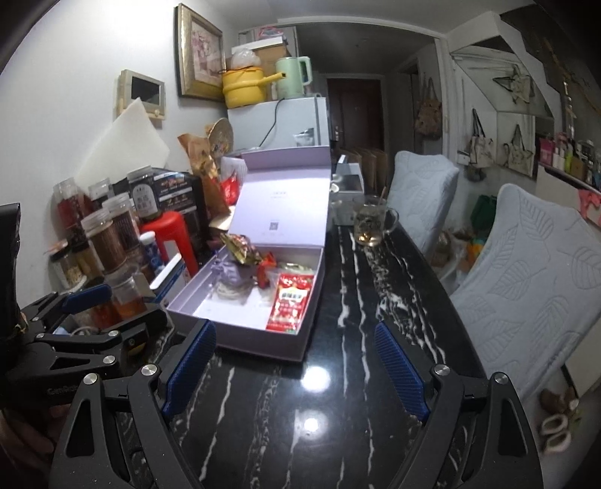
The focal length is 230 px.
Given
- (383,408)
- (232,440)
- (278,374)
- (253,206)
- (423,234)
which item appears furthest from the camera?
(423,234)

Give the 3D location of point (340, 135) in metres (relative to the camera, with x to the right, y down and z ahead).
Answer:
(0.755, -2.054, 3.518)

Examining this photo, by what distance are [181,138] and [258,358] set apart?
56.9cm

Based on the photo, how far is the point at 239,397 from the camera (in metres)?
0.25

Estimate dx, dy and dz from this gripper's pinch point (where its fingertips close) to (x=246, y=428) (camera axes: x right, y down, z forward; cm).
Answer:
(-5.9, 16.6, 8.5)

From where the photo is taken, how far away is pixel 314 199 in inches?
19.59

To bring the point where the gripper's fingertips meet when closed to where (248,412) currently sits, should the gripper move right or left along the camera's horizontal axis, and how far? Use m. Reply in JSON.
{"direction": "left", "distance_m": 0.060}

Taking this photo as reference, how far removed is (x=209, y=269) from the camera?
44.6 cm

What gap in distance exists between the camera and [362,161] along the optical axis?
1.13 metres

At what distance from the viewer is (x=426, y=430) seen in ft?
0.16

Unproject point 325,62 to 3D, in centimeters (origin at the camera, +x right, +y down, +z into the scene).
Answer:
(41.2, -270.1, 236.2)

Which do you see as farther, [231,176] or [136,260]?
[231,176]

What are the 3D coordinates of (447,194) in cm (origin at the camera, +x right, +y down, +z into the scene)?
(45.8, -18.8, 57.5)

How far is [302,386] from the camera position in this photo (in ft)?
0.86

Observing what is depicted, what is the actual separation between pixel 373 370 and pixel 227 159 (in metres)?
0.71

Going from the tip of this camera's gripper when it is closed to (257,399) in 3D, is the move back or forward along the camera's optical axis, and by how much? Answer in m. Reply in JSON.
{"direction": "forward", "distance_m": 0.121}

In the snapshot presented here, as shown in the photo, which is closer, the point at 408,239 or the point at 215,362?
the point at 215,362

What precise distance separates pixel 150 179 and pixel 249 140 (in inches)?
32.60

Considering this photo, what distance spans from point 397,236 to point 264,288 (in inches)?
15.21

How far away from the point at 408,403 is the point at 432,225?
2.321 ft

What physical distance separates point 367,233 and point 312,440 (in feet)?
1.50

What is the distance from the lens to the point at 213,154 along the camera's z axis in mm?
742

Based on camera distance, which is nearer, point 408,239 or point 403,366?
point 403,366

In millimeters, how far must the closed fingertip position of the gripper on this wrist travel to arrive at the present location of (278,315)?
223

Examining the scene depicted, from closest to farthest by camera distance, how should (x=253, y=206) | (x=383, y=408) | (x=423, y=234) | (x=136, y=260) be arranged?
(x=383, y=408), (x=136, y=260), (x=253, y=206), (x=423, y=234)

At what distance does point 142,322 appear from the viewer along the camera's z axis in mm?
123

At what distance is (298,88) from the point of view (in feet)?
3.09
